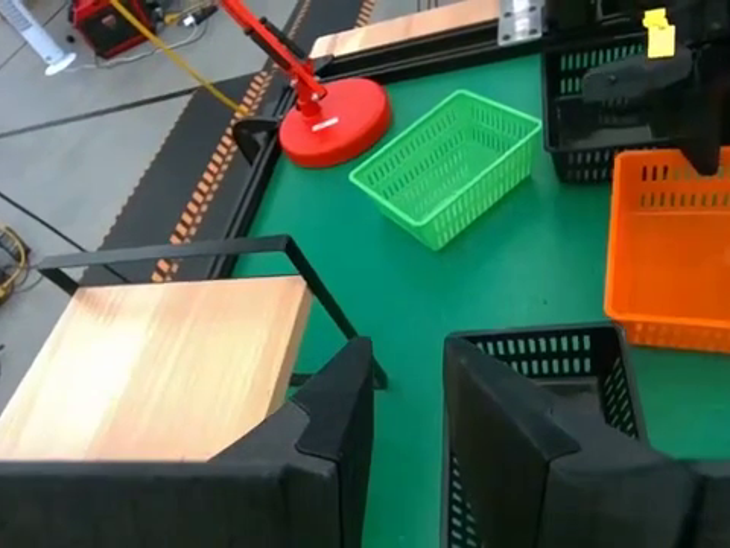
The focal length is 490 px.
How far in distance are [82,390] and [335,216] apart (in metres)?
0.317

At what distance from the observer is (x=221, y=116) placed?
2.616 m

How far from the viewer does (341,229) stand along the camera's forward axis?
0.539 meters

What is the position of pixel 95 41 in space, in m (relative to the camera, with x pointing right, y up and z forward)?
(-1.979, 1.700, 3.579)

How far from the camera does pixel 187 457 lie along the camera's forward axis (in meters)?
0.252

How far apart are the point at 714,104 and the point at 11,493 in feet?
1.310

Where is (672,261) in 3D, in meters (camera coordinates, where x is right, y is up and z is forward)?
(0.241, 0.010, 0.384)

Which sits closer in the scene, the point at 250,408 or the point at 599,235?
the point at 250,408

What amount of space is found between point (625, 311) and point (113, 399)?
0.358 metres

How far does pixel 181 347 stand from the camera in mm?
296

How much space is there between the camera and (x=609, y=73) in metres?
0.324

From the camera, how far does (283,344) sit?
0.271m

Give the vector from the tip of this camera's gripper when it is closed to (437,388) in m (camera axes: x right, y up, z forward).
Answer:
(0.047, -0.071, 0.280)

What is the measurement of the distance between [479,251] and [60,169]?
124.91 inches

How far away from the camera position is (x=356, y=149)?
0.601 metres

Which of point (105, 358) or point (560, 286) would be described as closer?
point (105, 358)

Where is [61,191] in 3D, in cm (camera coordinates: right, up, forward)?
(-170.1, 46.4, 273.5)

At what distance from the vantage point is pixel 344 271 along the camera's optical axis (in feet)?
1.638

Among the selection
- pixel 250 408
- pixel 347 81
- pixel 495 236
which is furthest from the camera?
pixel 347 81

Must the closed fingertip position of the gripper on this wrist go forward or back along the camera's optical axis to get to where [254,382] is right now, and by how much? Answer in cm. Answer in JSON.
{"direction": "forward", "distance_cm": 15.2}

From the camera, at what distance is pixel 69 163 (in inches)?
115.13

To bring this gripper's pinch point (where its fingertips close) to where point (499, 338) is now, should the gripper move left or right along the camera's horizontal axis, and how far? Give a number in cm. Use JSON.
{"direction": "right", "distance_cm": 8.4}

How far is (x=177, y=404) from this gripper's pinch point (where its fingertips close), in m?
0.207

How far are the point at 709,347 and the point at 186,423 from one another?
0.337m

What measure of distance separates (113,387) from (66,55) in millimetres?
4792

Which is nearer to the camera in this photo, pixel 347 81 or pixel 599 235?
pixel 599 235

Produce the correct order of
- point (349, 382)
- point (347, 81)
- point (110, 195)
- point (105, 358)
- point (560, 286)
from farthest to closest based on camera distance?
1. point (110, 195)
2. point (347, 81)
3. point (560, 286)
4. point (105, 358)
5. point (349, 382)
